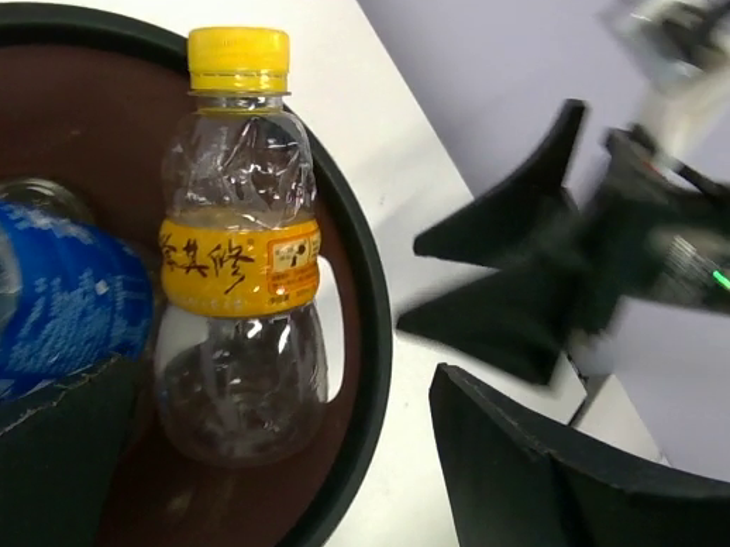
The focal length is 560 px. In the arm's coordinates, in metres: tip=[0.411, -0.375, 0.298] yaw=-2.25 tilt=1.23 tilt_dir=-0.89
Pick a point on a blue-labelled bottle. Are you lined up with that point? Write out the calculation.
Blue-labelled bottle: at (21, 308)
Spot straight below the gripper: (214, 393)
Offset right in the image ≈ -0.063 m
Offset up in the image ≈ 0.016 m
Image right, in the arm's axes = (cos(yaw), sin(yaw)) = (cos(-2.25), sin(-2.25)) = (-0.628, -0.778)
Image up, in the arm's axes = (-sin(yaw), cos(yaw)) = (0.778, -0.628)
Move = offset right × image right + offset up × image up = -0.063 × (-0.628, -0.778) + 0.016 × (0.778, -0.628) = (0.052, 0.039) m
New position = tip + move = (0.411, -0.375) + (0.052, 0.039) = (0.463, -0.336) m
Length of the move = √(0.052² + 0.039²) = 0.065 m
Lined up (within 0.02 m)? 0.065 ≥ 0.02, so no
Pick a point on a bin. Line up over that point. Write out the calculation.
Bin: at (368, 322)
Spot straight below the gripper: (214, 393)
Offset right in the image ≈ 0.057 m
Offset up in the image ≈ 0.031 m
Image right, in the arm's axes = (cos(yaw), sin(yaw)) = (cos(-2.25), sin(-2.25)) = (-0.628, -0.778)
Image up, in the arm's axes = (-sin(yaw), cos(yaw)) = (0.778, -0.628)
Move = offset right × image right + offset up × image up = 0.057 × (-0.628, -0.778) + 0.031 × (0.778, -0.628) = (-0.012, -0.064) m
New position = tip + move = (0.411, -0.375) + (-0.012, -0.064) = (0.399, -0.439) m
Length of the move = √((-0.012)² + (-0.064)²) = 0.065 m
Lined up already (within 0.02 m)? 0.065 ≥ 0.02, so no
